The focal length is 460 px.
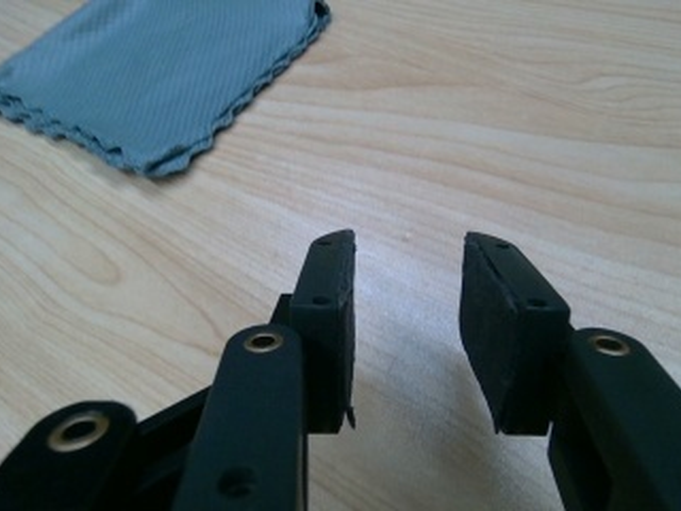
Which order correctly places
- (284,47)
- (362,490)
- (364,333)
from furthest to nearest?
(284,47)
(364,333)
(362,490)

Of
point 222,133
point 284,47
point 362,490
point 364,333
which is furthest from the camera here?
point 284,47

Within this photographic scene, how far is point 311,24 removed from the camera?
0.698 feet

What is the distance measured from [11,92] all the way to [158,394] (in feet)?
0.545

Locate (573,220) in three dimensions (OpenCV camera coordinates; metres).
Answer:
(0.071, -0.011, 0.135)

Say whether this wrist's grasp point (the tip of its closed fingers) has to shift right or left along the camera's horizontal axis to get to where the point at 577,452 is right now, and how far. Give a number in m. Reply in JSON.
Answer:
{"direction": "right", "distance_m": 0.017}

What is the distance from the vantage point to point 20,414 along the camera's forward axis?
0.420ft

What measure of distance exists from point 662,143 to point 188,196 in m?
0.163

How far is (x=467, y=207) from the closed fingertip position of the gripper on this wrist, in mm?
46

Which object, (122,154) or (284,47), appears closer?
(122,154)

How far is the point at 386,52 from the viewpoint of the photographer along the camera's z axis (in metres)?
0.199

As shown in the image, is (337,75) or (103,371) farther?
(337,75)

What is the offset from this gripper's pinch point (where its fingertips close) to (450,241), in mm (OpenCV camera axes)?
(17, -11, 26)

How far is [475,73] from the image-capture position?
18.2cm

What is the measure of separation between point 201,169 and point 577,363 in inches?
5.76

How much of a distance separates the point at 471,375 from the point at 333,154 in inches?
3.63

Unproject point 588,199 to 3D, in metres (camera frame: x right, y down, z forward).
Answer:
(0.077, -0.018, 0.139)

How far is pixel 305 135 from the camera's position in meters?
0.175

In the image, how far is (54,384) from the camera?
13.2 centimetres

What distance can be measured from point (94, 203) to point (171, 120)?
44 mm

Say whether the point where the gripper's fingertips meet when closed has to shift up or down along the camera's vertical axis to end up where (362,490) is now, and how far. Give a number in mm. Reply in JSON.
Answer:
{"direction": "down", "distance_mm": 46}

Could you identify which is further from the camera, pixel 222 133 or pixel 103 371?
pixel 222 133

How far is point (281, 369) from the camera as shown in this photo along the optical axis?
0.065 meters

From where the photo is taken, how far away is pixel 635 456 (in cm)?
4.6

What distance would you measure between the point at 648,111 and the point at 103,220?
0.195 meters

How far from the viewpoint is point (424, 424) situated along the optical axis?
0.109m

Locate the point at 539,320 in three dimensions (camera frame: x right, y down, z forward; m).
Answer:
(0.030, 0.010, 0.067)
